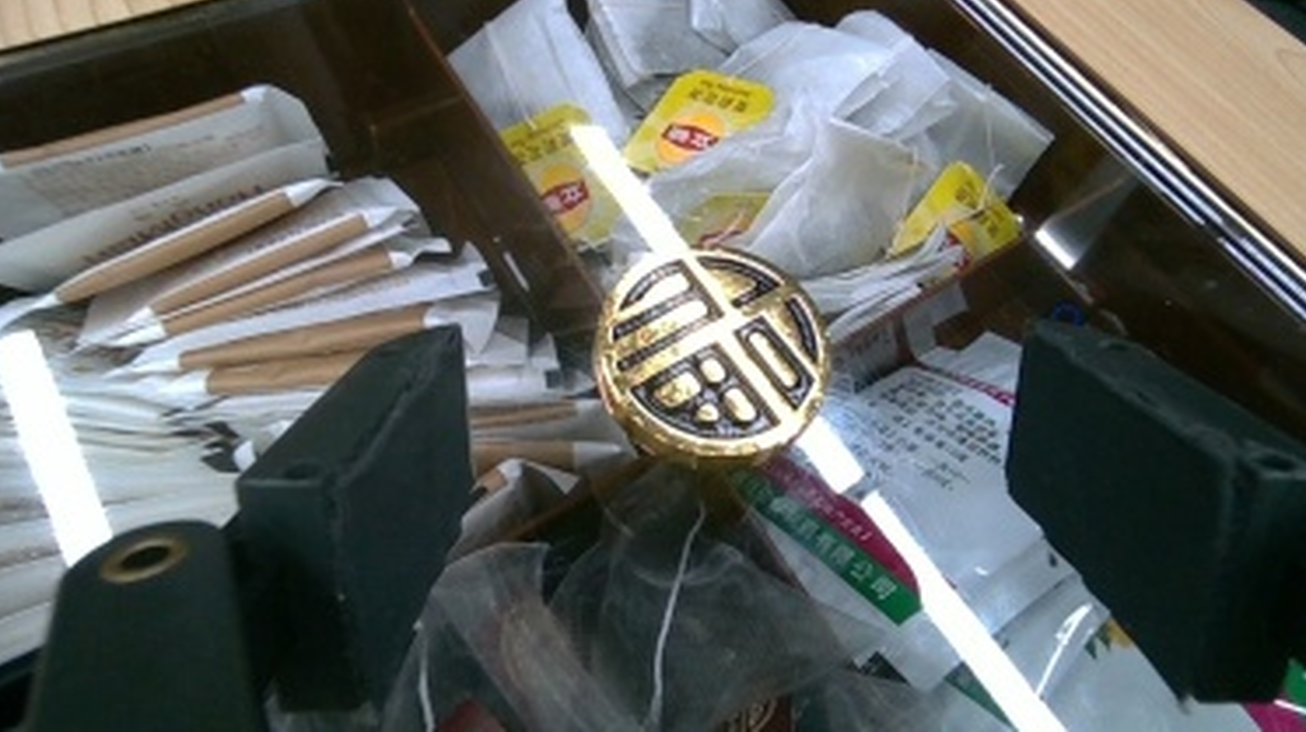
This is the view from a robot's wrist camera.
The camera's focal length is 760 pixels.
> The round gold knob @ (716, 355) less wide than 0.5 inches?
No
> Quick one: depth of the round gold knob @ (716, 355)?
104 millimeters
